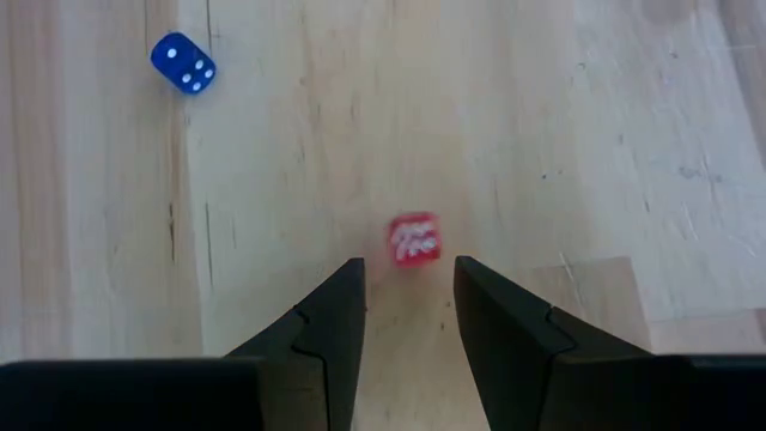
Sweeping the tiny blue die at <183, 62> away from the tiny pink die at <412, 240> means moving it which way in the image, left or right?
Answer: left
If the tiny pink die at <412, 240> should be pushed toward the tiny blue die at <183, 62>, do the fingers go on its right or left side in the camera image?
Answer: right
